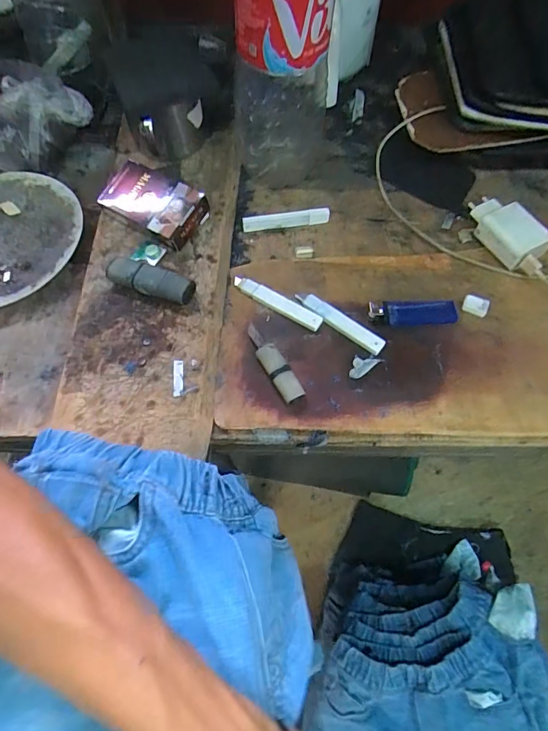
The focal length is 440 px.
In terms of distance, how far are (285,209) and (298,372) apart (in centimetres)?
18.2

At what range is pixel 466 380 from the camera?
388mm

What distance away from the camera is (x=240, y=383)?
38.3 cm

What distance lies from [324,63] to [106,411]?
36.1 cm

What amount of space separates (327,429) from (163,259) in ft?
0.734

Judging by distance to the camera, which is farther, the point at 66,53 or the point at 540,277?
the point at 66,53

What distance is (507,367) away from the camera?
0.396 metres

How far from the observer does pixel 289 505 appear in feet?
3.721

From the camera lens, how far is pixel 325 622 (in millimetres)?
899

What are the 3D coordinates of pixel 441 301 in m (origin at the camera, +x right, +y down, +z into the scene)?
(0.158, -0.060, 0.417)

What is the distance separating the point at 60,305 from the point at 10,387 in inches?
3.51

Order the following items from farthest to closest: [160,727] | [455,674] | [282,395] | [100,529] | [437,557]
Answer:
[437,557], [455,674], [282,395], [100,529], [160,727]

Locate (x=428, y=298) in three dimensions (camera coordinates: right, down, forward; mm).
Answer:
(146, -64, 420)

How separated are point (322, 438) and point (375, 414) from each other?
4.9 centimetres

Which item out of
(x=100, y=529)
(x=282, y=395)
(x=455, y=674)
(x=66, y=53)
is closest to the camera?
(x=100, y=529)

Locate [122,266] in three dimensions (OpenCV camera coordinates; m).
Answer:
(-0.138, -0.090, 0.401)

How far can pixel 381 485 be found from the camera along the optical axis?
1.026 meters

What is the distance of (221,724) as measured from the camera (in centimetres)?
22.3

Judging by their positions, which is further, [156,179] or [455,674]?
[455,674]

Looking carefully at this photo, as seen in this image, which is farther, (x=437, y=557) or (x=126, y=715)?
(x=437, y=557)

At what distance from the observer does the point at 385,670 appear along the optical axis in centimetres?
66.9

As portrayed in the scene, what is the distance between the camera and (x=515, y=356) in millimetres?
401

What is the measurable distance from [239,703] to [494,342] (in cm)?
34.5
